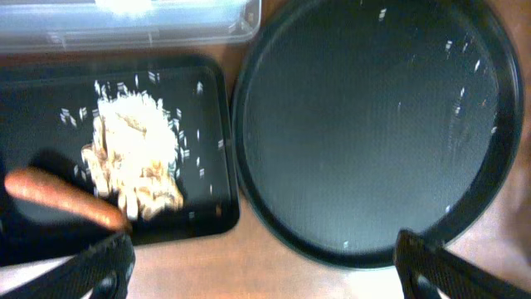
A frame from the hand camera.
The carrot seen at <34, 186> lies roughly 28.1 cm from the fingertips.
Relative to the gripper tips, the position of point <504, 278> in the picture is lower.
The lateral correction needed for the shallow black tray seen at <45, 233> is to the left.
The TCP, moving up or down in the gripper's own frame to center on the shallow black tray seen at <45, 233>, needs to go 14.1 cm down.
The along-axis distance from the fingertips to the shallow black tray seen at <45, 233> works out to 15.3 cm.
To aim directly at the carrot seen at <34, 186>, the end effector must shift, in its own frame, down.
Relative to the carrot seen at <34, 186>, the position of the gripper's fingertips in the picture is lower.
